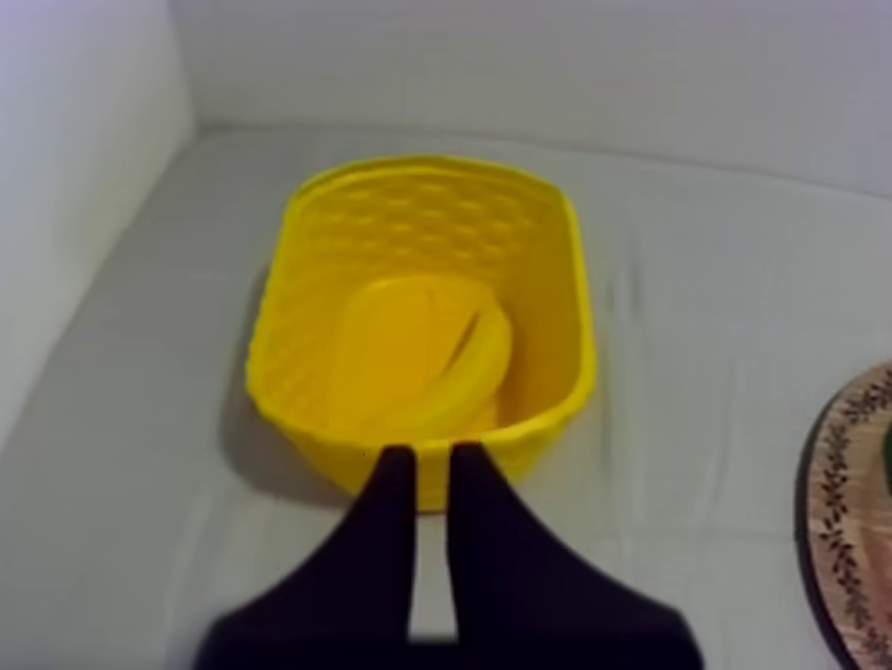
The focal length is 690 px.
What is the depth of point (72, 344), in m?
0.531
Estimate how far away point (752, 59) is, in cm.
55.2
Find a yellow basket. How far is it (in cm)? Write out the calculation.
Location: (291, 303)
Opposite edges: (263, 287), (593, 372)
Apparent span = sqrt((593 - 263)**2 + (372 - 287)**2) = 341 px
Real span ~ 19.8 cm
Depth = focal length * real span / apparent span = 690 * 19.8 / 341 = 40.1 cm
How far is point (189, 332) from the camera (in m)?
0.535
